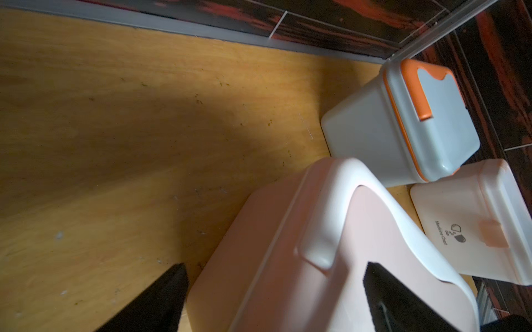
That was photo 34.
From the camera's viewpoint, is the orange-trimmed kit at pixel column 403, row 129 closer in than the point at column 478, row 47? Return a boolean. true
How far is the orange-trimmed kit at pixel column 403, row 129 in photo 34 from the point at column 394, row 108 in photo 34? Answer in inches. 1.1 in
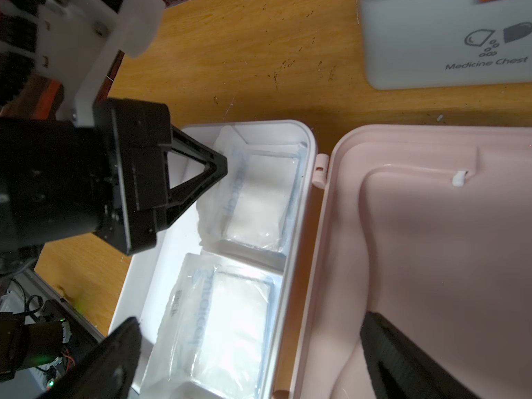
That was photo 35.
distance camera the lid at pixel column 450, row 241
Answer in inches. 6.2 in
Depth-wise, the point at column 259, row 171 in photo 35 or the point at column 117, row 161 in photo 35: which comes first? the point at column 117, row 161 in photo 35
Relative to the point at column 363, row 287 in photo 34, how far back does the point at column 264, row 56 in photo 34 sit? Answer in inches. 8.8 in
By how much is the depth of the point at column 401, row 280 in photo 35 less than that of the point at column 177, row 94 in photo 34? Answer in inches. 2.8 in
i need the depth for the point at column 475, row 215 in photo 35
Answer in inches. 6.1 in
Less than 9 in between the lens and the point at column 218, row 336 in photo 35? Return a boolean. true
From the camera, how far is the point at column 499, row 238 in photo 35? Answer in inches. 5.8 in
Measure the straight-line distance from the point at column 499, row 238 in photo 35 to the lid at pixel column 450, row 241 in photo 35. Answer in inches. 0.9 in
